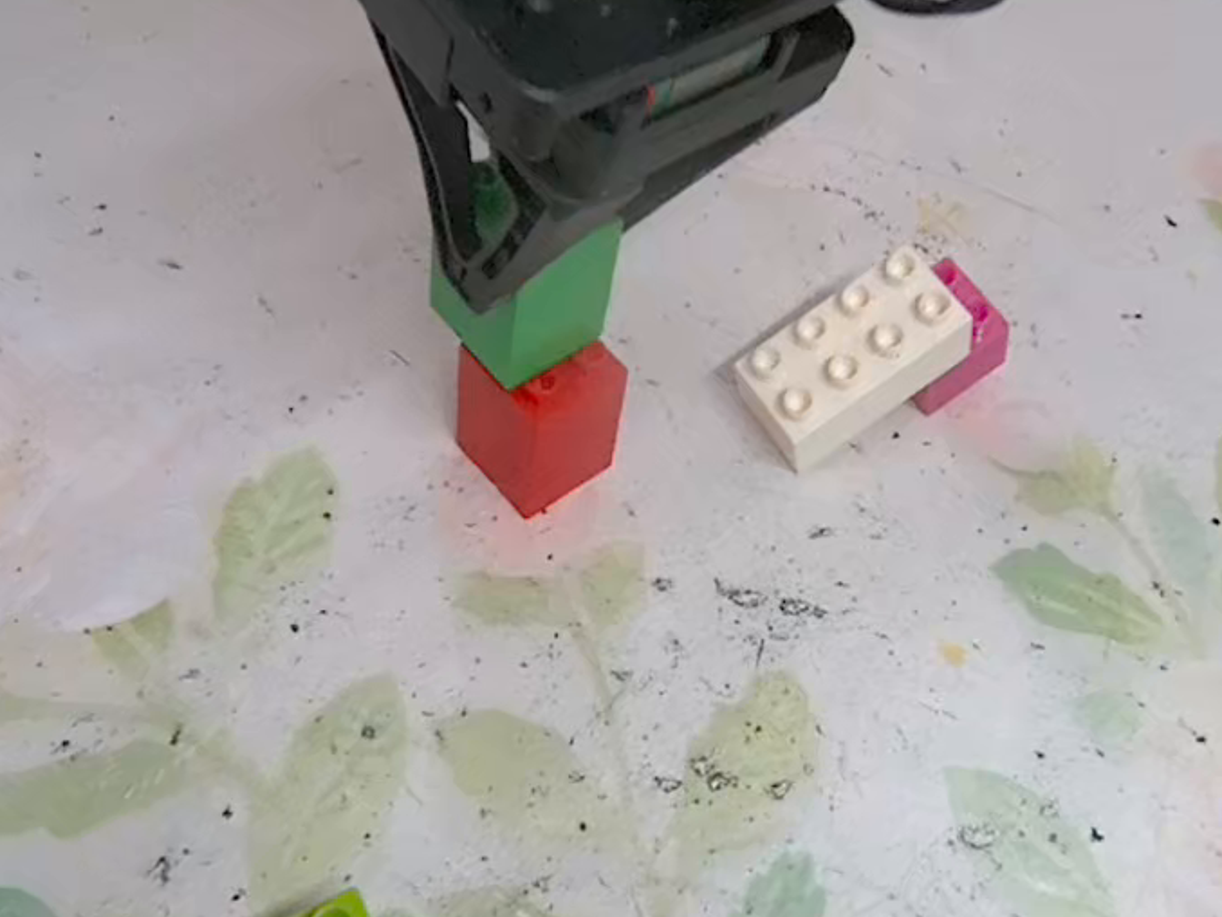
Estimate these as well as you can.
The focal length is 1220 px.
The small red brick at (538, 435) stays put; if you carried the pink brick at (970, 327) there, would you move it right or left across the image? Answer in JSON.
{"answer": "left"}
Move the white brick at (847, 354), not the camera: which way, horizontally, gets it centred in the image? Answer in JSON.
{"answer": "left"}
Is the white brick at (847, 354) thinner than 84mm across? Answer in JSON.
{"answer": true}
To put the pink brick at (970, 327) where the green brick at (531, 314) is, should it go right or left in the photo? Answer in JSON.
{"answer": "left"}
